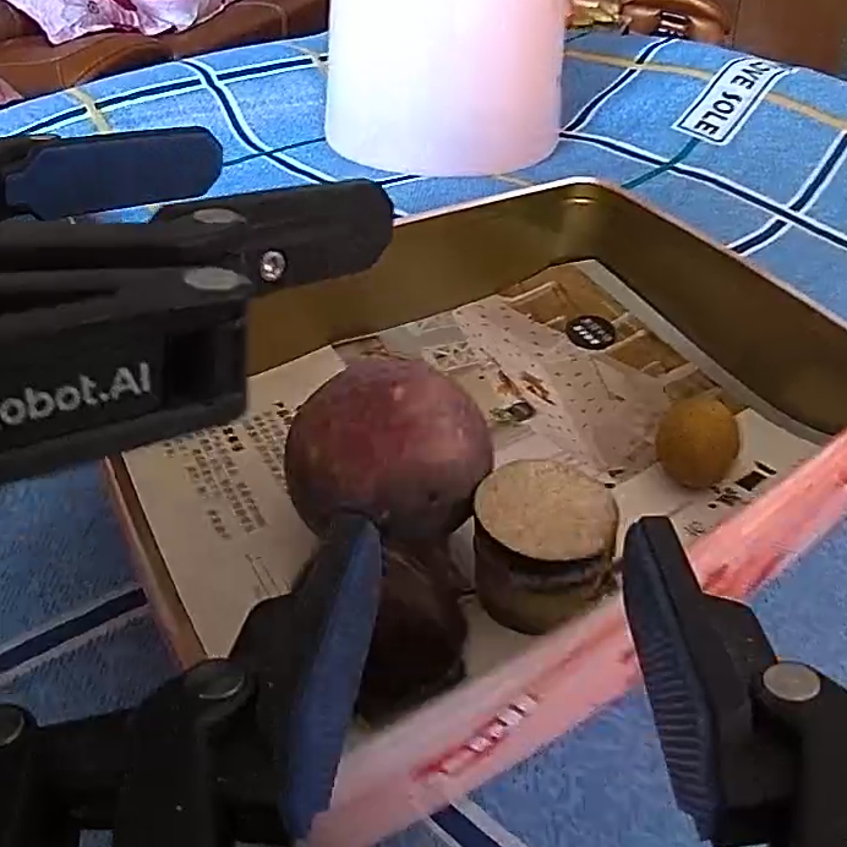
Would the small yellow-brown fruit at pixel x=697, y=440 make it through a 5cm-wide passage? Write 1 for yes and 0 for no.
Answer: 1
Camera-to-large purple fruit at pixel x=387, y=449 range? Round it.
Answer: 16cm
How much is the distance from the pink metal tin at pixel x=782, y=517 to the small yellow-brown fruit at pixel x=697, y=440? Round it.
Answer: 5cm
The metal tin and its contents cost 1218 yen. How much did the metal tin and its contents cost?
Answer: They cost 1218 yen.
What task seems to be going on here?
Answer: A robot handling produce in a tin
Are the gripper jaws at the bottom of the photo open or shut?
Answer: The gripper jaws are open.
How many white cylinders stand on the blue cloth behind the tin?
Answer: Just one
